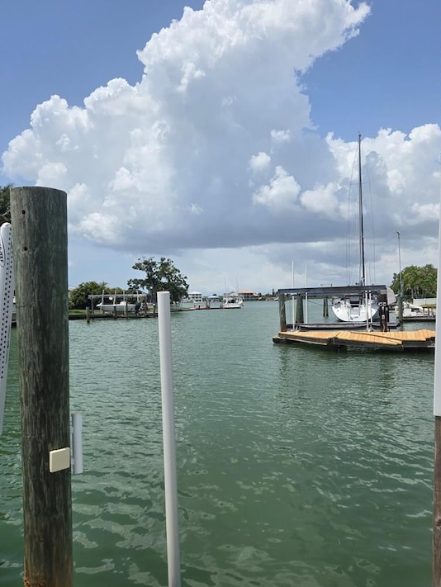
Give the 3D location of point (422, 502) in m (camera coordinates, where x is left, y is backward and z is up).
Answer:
(-2.46, -5.56, -2.55)

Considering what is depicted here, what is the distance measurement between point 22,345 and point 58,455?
0.68 meters

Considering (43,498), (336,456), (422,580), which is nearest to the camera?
(43,498)

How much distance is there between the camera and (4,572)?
4241 mm

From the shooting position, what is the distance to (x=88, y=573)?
4.21m

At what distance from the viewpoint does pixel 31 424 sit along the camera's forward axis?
2.79 metres

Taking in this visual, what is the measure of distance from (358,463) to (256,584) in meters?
3.43

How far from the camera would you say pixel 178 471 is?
22.2 ft

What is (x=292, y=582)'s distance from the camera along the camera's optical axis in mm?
4036

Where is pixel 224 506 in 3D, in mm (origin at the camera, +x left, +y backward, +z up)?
(-46, -5594, -2585)

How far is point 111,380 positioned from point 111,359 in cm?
633

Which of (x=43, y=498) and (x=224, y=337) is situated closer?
(x=43, y=498)

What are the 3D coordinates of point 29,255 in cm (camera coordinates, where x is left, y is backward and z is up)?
(112, -281, 22)

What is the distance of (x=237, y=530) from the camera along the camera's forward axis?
5.00 metres

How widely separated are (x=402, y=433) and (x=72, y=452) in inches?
285

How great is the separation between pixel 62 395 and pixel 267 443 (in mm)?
5845

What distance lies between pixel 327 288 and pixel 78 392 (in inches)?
722

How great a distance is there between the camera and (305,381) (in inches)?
581

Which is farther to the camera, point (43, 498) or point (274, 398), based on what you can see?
point (274, 398)

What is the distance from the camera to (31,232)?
111 inches

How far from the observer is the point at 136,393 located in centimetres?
1316

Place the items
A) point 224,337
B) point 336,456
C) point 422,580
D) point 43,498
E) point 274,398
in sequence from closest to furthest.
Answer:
point 43,498
point 422,580
point 336,456
point 274,398
point 224,337

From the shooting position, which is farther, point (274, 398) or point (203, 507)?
point (274, 398)
